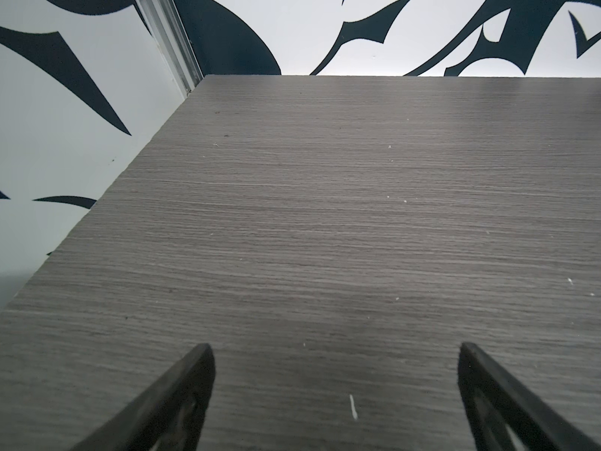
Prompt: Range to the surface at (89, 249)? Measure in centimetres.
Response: 23.0 centimetres

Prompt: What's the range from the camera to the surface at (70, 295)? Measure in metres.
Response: 0.206 metres

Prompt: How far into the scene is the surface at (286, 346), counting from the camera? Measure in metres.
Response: 0.158 metres

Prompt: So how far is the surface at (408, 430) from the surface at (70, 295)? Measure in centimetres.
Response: 23.7 centimetres

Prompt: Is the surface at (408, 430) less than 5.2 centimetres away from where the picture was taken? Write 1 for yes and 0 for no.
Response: 0

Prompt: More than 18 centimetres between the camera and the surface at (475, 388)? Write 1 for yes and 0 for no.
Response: 0

